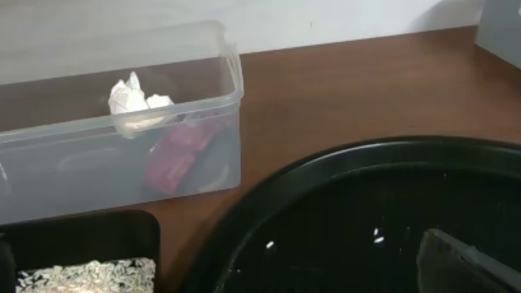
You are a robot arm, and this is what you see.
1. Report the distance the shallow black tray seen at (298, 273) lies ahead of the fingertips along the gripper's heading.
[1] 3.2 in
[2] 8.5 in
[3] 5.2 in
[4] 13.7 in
[3]
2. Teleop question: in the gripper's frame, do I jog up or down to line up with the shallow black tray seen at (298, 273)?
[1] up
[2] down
[2]
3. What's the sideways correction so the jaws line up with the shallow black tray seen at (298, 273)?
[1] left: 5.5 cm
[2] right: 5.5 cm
[2]
